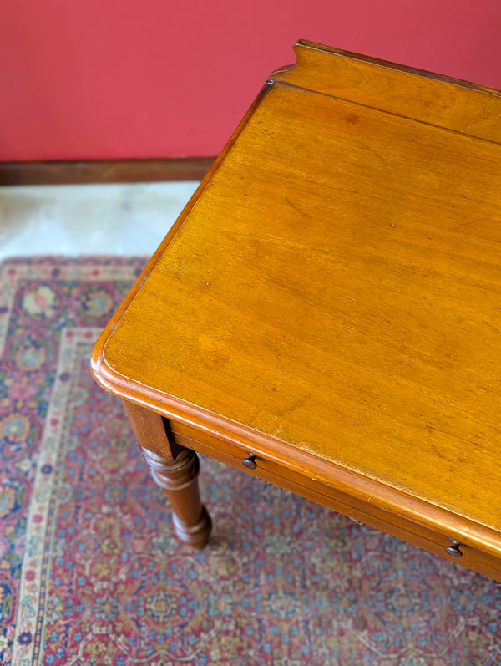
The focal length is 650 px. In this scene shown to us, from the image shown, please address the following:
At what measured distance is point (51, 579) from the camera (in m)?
1.50

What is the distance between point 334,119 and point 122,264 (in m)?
0.99

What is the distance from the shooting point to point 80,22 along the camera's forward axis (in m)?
1.68

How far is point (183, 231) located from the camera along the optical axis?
1023 millimetres

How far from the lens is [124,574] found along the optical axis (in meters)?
1.50

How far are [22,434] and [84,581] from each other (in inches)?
16.6

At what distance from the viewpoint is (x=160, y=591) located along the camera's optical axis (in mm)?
1482

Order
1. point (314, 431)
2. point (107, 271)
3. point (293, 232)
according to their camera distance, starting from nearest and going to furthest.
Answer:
1. point (314, 431)
2. point (293, 232)
3. point (107, 271)

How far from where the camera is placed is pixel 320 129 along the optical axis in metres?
1.13

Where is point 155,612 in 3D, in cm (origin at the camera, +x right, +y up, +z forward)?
(-21, -63, 146)

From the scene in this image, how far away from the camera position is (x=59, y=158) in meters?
2.09

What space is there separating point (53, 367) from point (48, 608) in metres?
0.63

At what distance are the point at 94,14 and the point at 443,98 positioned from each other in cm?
98

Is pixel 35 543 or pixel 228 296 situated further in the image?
pixel 35 543

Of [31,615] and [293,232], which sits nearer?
[293,232]

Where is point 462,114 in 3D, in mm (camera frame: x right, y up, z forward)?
(371, 384, 1135)

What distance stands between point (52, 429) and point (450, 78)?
1250mm

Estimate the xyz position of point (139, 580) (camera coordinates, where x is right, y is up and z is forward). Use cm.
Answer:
(-26, -57, 150)

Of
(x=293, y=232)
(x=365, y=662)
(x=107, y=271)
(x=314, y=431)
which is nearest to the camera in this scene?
(x=314, y=431)

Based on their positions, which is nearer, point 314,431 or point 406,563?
point 314,431

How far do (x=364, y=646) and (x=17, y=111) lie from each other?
1.73 meters

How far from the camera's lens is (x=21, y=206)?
211 cm

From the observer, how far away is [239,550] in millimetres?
1529
